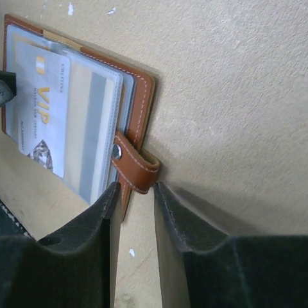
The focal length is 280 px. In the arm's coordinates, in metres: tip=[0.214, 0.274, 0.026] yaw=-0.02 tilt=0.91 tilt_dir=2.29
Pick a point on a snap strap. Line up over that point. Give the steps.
Snap strap: at (134, 168)
Spot straight below the gripper: (142, 184)
Offset right in the picture ≈ -0.005 m
Offset up in the picture ≈ 0.009 m
Picture right, in the arm's axes = (cos(yaw), sin(yaw)) = (cos(-0.02), sin(-0.02)) = (1.000, -0.020)
Picture up, in the arm's axes = (-sin(yaw), cos(yaw)) = (0.020, 1.000)
Move = offset right × picture right + offset up × picture up = -0.005 × (1.000, -0.020) + 0.009 × (0.020, 1.000) = (-0.005, 0.009) m
Target = tip + move = (0.214, 0.274) + (-0.005, 0.009) = (0.209, 0.283) m
Length of the move = √((-0.005)² + 0.009²) = 0.010 m
Lined up before moving (within 0.02 m)? 0.010 < 0.02, so yes
